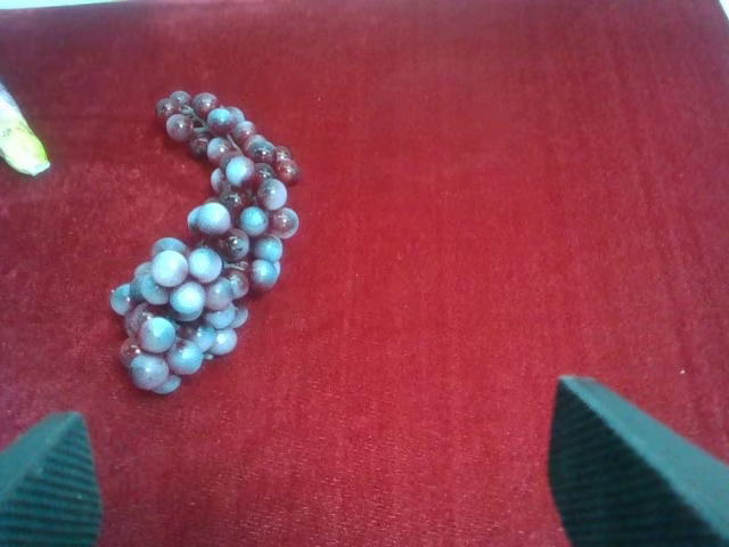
Between the point at (291, 489) and the point at (500, 37), what's closest to the camera? Tell me briefly. The point at (291, 489) is closer.
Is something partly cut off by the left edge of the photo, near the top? Yes, a white and yellow-green object
What's the distance to the point at (50, 180) from the camera position? Tell me briefly. Roughly 51.4 centimeters from the viewpoint.
What is the depth value of the grapes @ (209, 255)? Tell me briefly. That's 37.6 centimeters.
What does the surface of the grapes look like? They are dark reddish-purple with a pale, frosty bluish coating on many of them.
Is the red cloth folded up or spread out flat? Spread out flat
